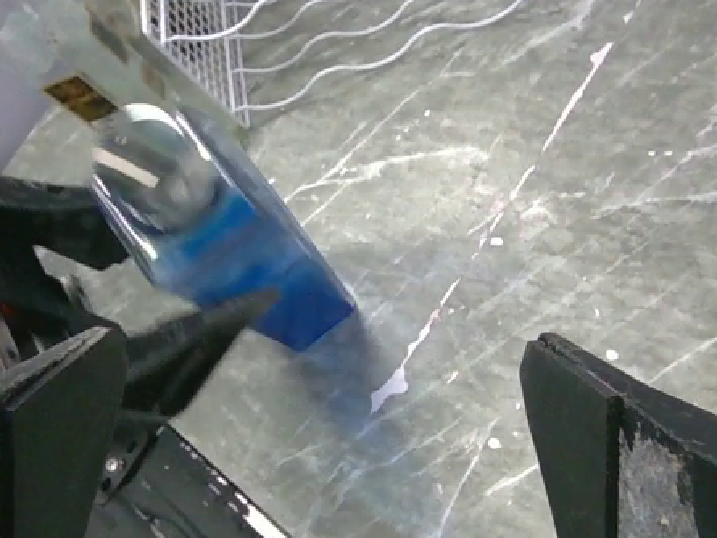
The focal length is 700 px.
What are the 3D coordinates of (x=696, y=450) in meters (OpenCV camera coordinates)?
(0.039, 0.021, 0.082)

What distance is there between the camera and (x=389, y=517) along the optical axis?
47.1 cm

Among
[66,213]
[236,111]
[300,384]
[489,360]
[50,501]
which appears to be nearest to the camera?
[50,501]

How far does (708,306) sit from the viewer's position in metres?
0.441

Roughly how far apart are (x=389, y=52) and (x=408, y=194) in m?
0.138

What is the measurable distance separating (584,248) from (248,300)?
0.263 m

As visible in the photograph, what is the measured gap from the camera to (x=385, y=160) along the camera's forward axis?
0.565 metres

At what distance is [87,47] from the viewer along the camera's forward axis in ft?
1.734

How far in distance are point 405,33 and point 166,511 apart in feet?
1.427

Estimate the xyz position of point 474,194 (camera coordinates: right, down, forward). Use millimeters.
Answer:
(87, -56, 526)

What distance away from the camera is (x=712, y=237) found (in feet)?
1.486

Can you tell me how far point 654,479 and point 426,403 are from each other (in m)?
0.405

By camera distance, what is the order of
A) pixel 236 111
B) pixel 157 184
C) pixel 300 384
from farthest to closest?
pixel 236 111 → pixel 300 384 → pixel 157 184

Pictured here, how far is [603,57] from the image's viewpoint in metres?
0.524

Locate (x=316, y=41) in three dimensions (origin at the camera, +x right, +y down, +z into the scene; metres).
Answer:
(-0.038, -0.207, 0.633)

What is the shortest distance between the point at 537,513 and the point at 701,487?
39.1 cm

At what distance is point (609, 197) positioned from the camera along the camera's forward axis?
0.487 m

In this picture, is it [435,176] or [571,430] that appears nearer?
[571,430]

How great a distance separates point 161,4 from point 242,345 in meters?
0.275

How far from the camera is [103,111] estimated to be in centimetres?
57.8

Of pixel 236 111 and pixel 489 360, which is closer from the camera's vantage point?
pixel 489 360

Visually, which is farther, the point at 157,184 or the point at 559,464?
the point at 157,184

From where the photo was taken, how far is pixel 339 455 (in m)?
0.498
